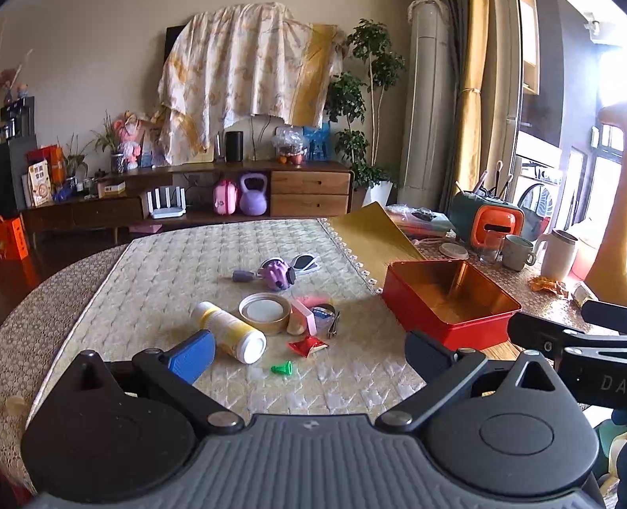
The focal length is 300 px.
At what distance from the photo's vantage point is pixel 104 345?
33.6cm

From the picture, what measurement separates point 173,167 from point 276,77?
35.37 inches

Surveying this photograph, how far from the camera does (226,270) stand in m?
0.567

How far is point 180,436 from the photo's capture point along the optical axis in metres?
0.049

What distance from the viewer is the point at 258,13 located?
1460 mm

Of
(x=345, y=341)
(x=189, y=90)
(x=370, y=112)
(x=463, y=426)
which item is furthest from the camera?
(x=370, y=112)

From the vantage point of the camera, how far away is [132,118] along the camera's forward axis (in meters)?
1.602

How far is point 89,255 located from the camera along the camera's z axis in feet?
5.116

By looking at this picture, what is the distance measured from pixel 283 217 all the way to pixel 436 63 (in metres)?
1.451

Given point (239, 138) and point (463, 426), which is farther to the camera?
point (239, 138)

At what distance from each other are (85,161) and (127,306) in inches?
81.89

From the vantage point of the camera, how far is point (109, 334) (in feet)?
1.181

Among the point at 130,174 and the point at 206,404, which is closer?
the point at 206,404

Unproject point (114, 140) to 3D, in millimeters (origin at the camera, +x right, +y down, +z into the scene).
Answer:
(-1406, -821, 1633)

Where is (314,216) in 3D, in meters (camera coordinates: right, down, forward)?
(0.006, -0.249, 1.908)

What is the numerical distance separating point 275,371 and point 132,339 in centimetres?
22.0

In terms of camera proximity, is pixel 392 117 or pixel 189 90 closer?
pixel 189 90

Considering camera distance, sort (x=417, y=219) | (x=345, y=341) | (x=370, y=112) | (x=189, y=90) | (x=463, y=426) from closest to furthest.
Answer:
(x=463, y=426) → (x=345, y=341) → (x=417, y=219) → (x=189, y=90) → (x=370, y=112)

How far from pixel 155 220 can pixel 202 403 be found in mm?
1950

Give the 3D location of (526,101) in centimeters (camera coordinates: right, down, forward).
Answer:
(170.0, -123.3, 165.5)

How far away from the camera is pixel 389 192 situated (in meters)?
2.007

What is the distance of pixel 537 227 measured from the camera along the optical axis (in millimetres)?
1911

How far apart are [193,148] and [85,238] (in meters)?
1.073
